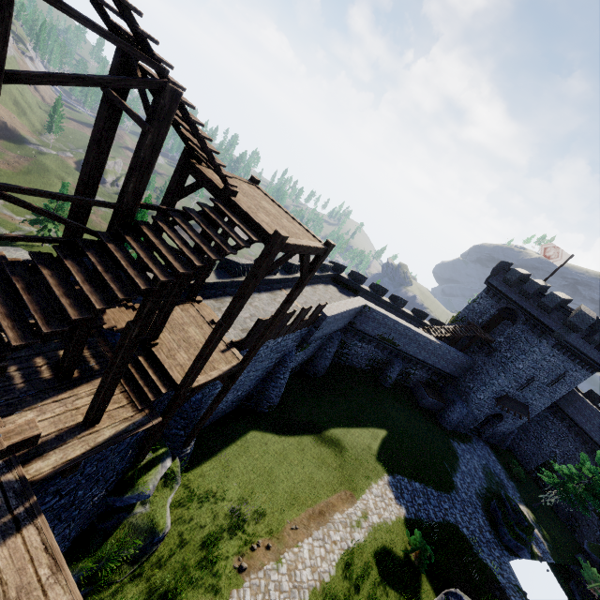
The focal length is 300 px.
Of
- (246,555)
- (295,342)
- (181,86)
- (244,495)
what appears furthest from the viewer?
(295,342)

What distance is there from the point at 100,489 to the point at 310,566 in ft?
32.9

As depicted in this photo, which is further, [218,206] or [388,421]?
[388,421]

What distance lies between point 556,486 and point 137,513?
35498 millimetres

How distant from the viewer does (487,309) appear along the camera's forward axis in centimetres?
3494

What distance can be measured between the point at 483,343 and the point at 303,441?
2382 centimetres

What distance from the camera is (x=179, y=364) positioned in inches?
406

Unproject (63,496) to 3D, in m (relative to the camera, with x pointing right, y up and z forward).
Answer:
(-6.48, -5.38, 8.21)

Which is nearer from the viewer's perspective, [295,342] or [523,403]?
[295,342]

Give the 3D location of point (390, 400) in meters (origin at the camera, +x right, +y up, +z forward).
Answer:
(9.13, -10.17, 30.27)

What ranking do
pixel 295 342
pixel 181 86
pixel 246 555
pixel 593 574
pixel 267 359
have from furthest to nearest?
pixel 593 574 > pixel 295 342 > pixel 267 359 > pixel 246 555 > pixel 181 86

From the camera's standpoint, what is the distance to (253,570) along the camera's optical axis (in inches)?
491

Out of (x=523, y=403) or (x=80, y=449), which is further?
(x=523, y=403)

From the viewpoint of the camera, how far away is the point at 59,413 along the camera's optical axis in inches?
305

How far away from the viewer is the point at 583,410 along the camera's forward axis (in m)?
34.7

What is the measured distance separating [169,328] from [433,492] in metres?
23.1

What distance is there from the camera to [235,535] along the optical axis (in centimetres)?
1366

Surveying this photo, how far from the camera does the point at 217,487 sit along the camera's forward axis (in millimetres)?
15422

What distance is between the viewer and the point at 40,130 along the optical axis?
79812 mm

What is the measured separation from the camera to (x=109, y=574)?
33.1ft

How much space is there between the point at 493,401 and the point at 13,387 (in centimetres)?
3851

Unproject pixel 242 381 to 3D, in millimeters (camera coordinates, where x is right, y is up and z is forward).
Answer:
(-3447, -4849, 17938)

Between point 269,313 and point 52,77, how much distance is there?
14.4 m
